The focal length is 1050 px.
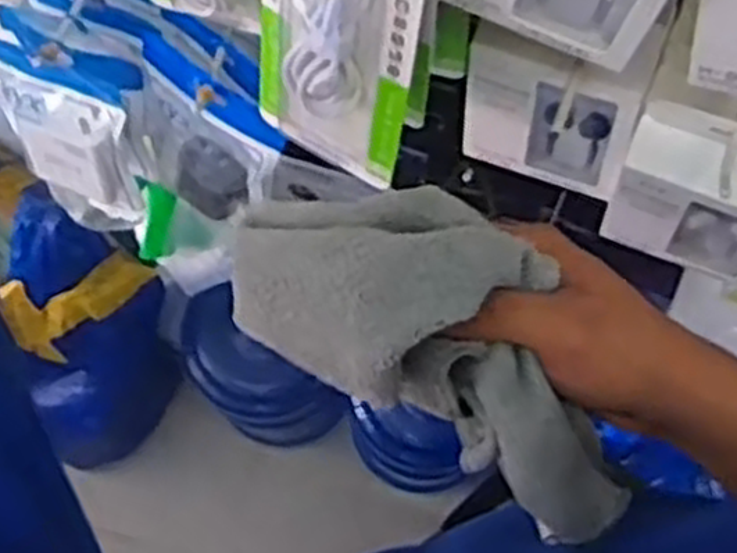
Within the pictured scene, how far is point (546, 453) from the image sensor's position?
42.7 centimetres

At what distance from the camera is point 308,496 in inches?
76.18

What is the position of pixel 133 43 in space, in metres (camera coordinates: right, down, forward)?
(-0.143, -0.141, 0.649)

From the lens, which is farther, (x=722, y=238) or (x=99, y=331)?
(x=99, y=331)

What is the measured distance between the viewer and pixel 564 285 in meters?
0.430

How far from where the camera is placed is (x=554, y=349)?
1.365 ft

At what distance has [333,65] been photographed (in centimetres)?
46.0

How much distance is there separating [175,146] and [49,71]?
95 millimetres

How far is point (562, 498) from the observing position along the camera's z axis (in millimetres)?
428

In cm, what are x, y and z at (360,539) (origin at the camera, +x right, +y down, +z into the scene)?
(-1.5, 48.0, 192.4)

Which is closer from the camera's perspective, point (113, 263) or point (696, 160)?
point (696, 160)

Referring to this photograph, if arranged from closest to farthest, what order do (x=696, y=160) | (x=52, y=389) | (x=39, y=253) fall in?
(x=696, y=160)
(x=39, y=253)
(x=52, y=389)

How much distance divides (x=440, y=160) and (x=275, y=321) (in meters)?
0.267

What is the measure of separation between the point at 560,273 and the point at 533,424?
2.46 inches

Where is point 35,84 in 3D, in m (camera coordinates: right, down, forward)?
(-0.201, -0.116, 0.645)

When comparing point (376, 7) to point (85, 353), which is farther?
point (85, 353)

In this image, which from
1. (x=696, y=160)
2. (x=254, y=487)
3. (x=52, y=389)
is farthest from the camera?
(x=254, y=487)

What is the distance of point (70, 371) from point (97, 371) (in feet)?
0.130

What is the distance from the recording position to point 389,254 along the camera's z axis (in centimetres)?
40.2

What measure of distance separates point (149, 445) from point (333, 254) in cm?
151.3

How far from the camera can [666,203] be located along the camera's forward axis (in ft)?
1.756

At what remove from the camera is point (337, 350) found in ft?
1.345

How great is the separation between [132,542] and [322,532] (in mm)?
339
